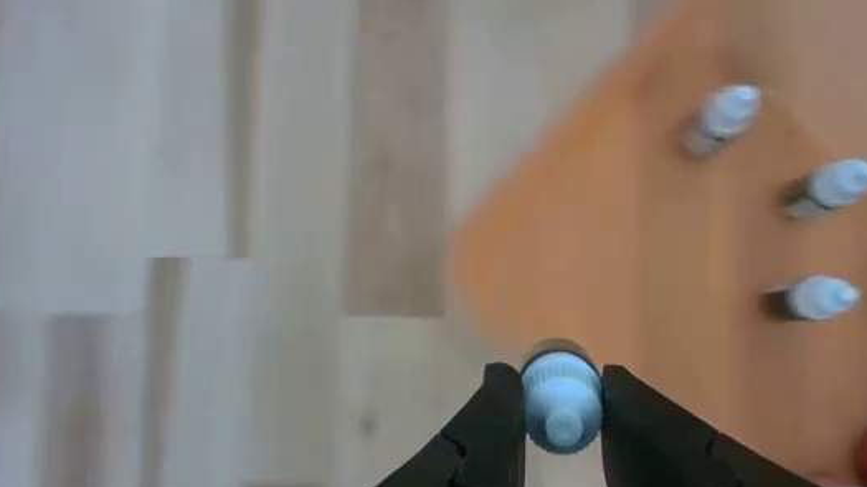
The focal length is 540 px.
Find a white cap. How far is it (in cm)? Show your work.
Location: (821, 297)
Opposite edges: (823, 276), (823, 319)
Size in the image = 319 - 276 = 43 px
Real size: about 1.8 cm
Distance = focal length * real size / size in the image = 540 * 1.8 / 43 = 22.6 cm
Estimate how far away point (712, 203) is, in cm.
25.3
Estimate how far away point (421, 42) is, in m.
0.25
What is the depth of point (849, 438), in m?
0.25
